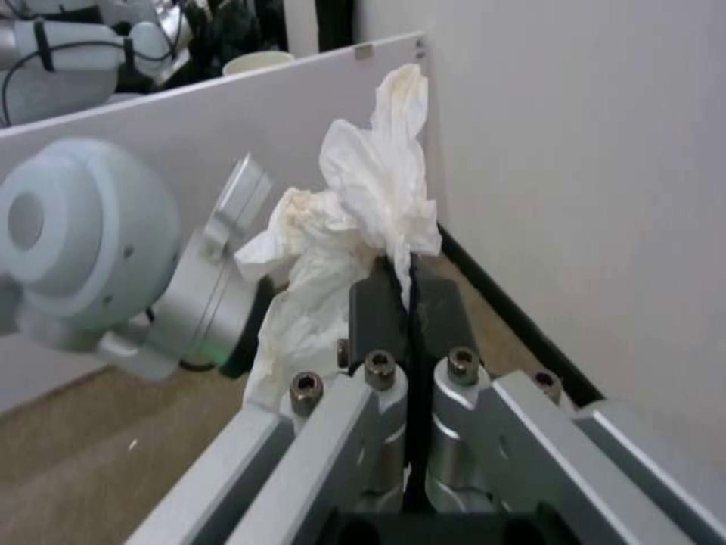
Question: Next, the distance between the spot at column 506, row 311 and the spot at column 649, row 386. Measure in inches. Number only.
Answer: 12.1

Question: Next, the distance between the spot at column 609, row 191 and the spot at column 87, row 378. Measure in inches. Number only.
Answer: 41.5

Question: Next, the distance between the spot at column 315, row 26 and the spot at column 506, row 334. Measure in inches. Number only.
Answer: 44.0

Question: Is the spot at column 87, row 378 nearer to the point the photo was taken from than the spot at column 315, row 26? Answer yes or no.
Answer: yes

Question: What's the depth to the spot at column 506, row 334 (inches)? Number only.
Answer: 33.7

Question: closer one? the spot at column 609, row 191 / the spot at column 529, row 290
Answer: spot at column 609, row 191

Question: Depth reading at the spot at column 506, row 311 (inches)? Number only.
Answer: 34.3

